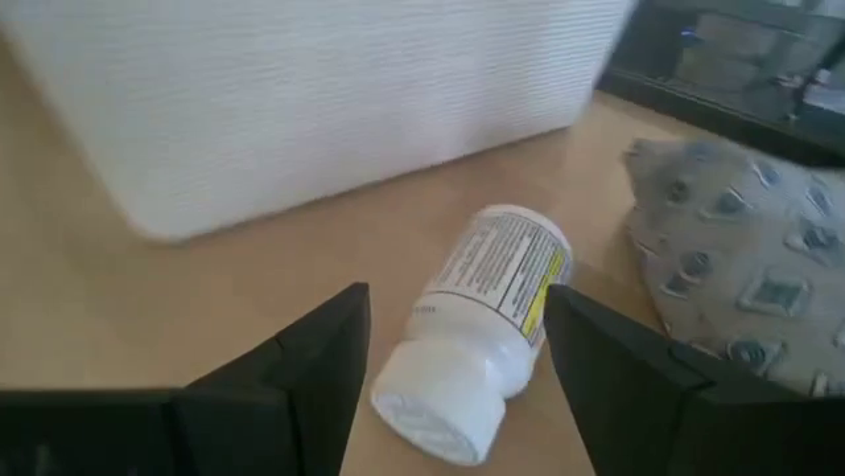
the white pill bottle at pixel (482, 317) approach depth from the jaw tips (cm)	2.5
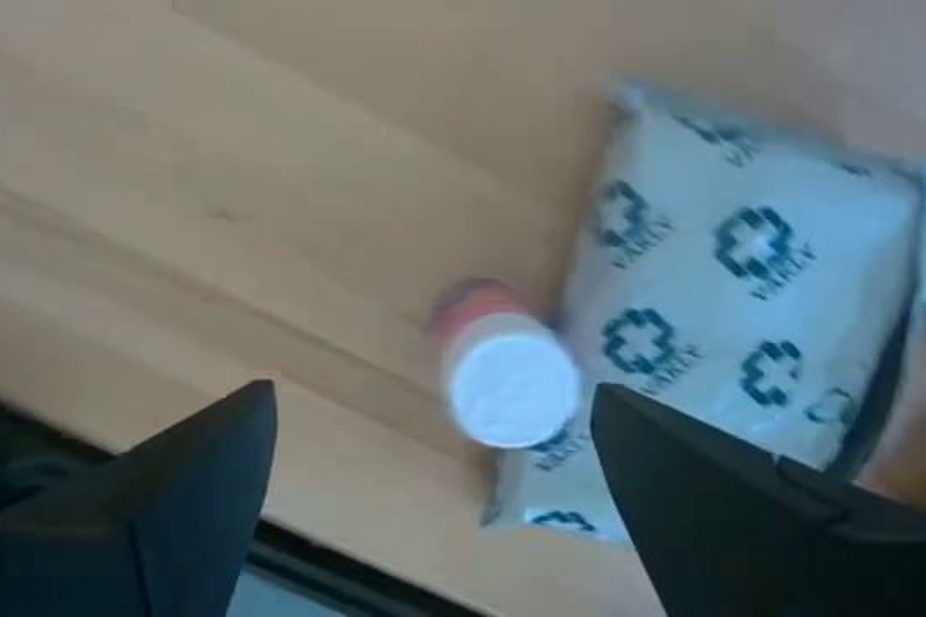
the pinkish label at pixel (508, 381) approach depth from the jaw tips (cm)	3.8
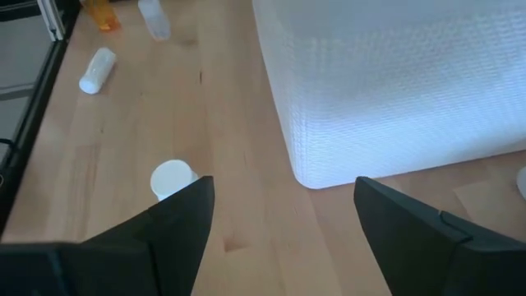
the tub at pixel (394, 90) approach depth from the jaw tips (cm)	5.7
